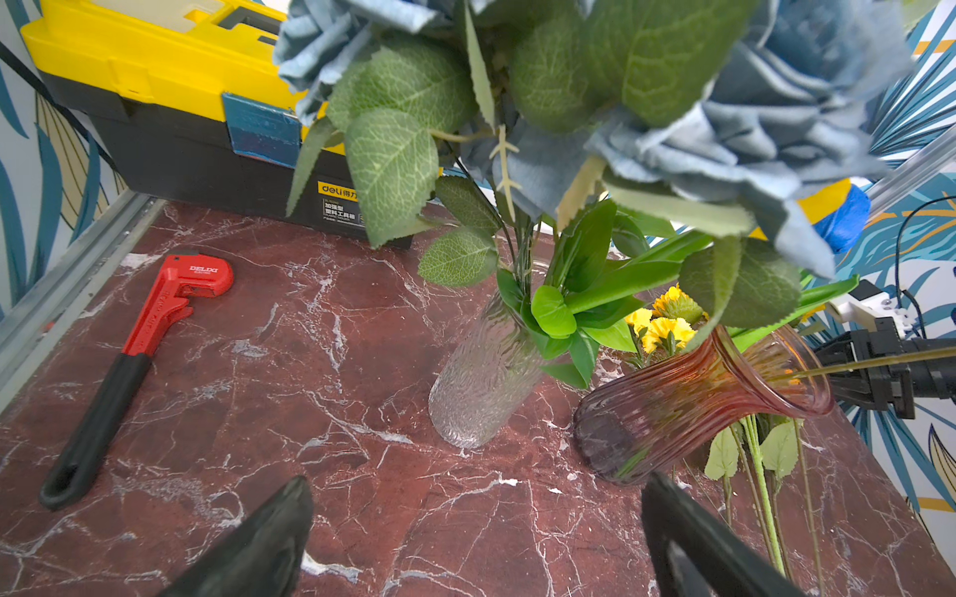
Where does the red wrench sit, left or right, with respect to the gripper?
(A) right
(B) left
(B)

How far in front of the tool tip does the red wrench sit along the approach axis, ignoring sideways offset?
(A) 25.1 cm
(B) 7.4 cm
(C) 13.6 cm
(A)

